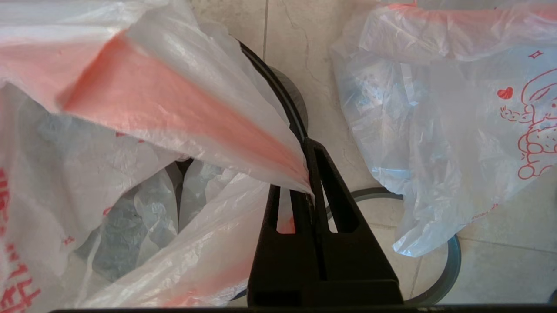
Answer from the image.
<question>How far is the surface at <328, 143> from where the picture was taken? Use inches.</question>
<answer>18.2</answer>
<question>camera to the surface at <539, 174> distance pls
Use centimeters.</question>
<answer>34.2</answer>
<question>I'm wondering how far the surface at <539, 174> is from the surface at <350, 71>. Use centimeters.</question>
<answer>26.7</answer>
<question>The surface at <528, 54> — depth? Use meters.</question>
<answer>0.293</answer>
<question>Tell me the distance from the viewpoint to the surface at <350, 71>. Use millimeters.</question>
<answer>369</answer>
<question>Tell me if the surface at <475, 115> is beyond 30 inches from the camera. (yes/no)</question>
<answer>No</answer>
